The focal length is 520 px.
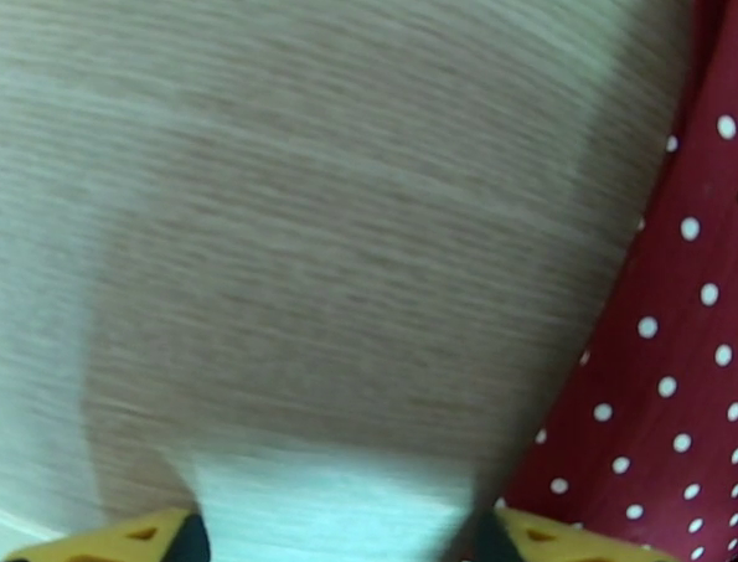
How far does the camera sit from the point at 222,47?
0.066 meters

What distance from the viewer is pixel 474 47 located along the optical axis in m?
0.072

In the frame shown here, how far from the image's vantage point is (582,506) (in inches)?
3.59

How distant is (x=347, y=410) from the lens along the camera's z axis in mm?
86

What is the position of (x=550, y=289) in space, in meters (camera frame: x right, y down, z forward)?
(0.031, 0.001, 0.086)

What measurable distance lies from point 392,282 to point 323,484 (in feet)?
0.130

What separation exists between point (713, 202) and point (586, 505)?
0.207 feet

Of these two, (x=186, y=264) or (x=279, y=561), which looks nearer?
(x=186, y=264)

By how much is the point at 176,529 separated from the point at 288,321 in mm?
41

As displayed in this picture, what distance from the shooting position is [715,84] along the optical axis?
6.9cm

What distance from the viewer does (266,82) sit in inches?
2.69

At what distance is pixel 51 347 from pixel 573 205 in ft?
0.296

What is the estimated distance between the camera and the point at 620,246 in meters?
0.086

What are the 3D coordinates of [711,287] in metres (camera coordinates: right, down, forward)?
(0.063, 0.001, 0.079)

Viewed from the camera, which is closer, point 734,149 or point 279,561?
point 734,149

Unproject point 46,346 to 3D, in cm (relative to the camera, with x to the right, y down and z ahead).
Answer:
(-5.3, 1.1, 7.3)

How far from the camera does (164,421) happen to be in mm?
81

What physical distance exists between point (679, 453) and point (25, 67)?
0.138m

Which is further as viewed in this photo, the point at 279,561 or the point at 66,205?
the point at 279,561

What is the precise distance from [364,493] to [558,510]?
0.130 ft

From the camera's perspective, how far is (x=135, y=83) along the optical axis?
6.5 cm
